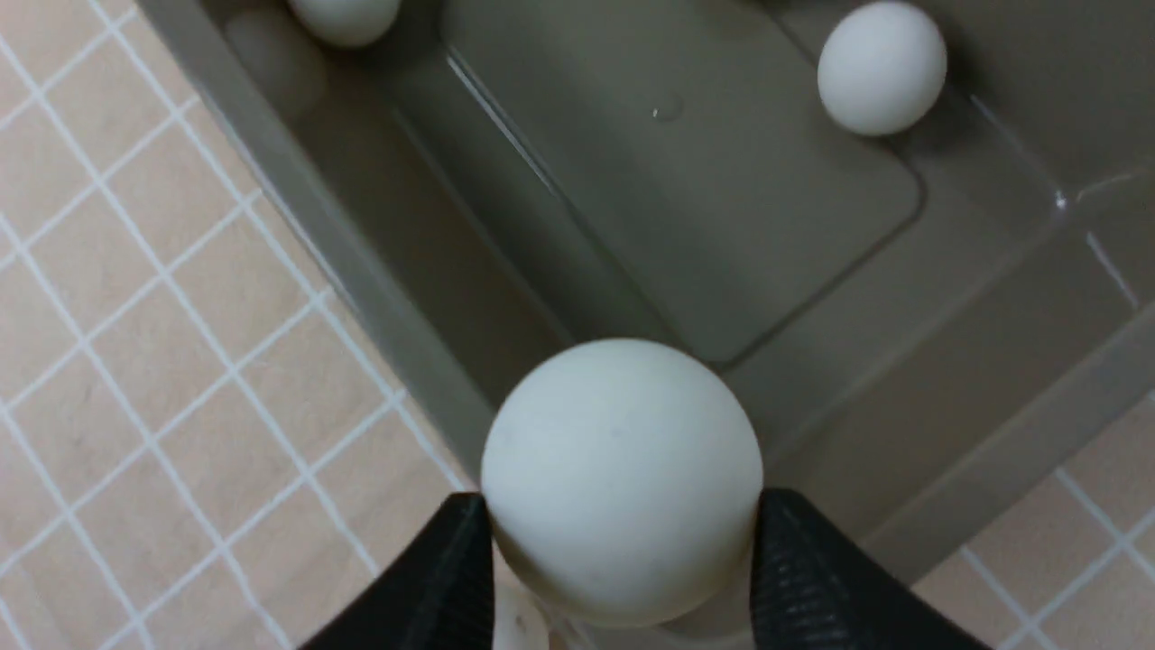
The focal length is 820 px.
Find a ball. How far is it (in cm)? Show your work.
Pixel: (623, 457)
Opposite edges: (493, 519), (757, 445)
Size in pixels = sqrt((757 - 493)^2 + (519 - 445)^2) = 274 px
True size ≈ 3.6 cm
Distance = focal length * true size / size in pixels = 820 * 3.6 / 274 = 10.8 cm
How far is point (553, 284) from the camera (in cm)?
28.0
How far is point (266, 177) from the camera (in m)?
0.203
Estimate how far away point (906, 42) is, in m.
0.239
